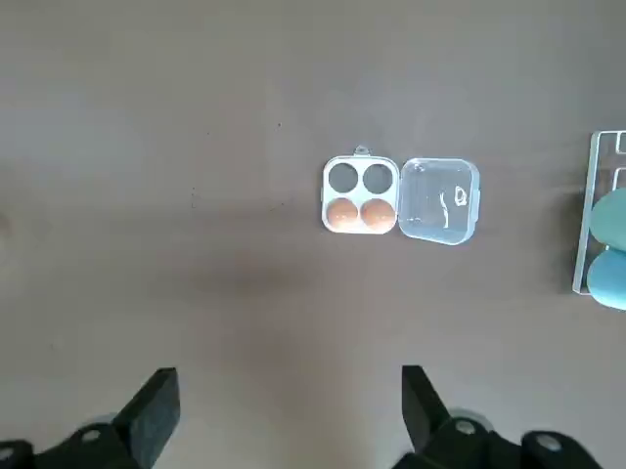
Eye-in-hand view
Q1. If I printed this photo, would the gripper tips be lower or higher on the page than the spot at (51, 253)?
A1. lower

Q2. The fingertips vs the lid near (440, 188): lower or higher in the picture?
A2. lower

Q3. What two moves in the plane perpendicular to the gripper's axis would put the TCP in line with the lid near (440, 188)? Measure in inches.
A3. 6.8 inches right, 3.1 inches up

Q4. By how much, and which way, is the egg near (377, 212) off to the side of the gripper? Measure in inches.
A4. 3.6 inches right

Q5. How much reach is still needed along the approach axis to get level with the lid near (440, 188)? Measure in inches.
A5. 13.9 inches

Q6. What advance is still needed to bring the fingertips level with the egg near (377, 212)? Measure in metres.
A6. 0.363 metres

